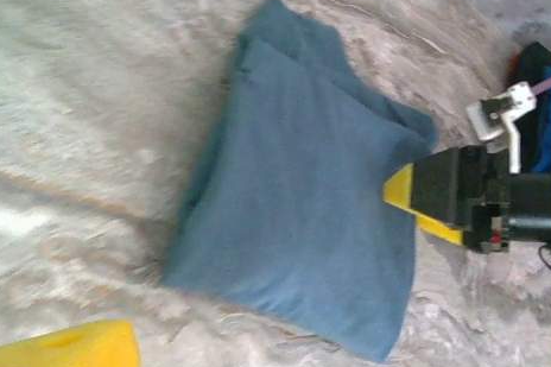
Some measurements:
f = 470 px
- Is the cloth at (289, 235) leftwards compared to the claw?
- Yes.
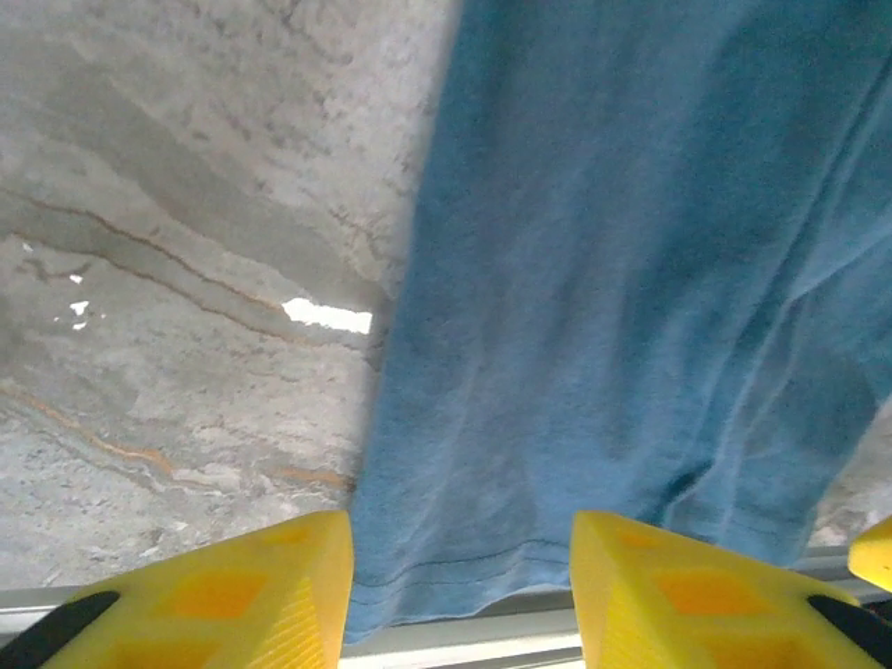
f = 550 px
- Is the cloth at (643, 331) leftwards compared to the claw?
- No.
